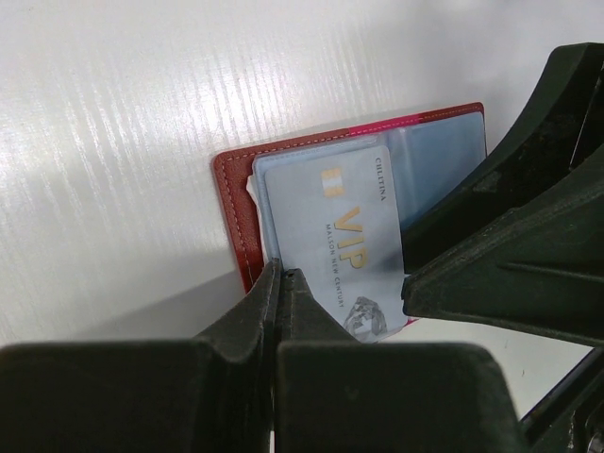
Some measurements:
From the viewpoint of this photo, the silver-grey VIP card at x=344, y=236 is 156 millimetres away.
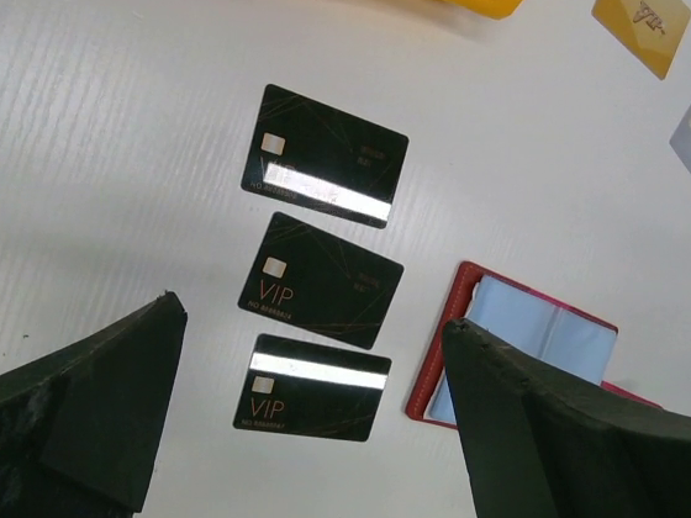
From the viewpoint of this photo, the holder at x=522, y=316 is 315 millimetres away.
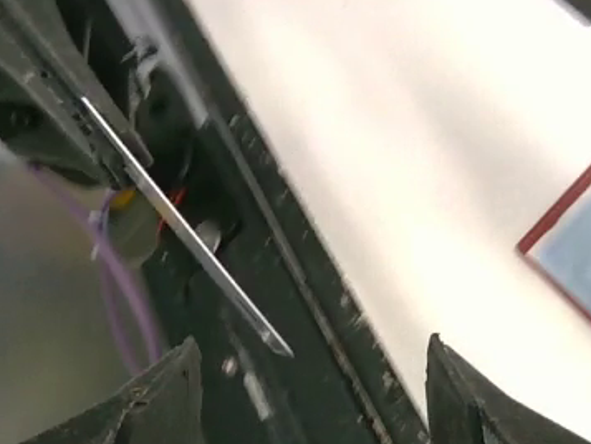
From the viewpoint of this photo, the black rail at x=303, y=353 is 435 millimetres away.
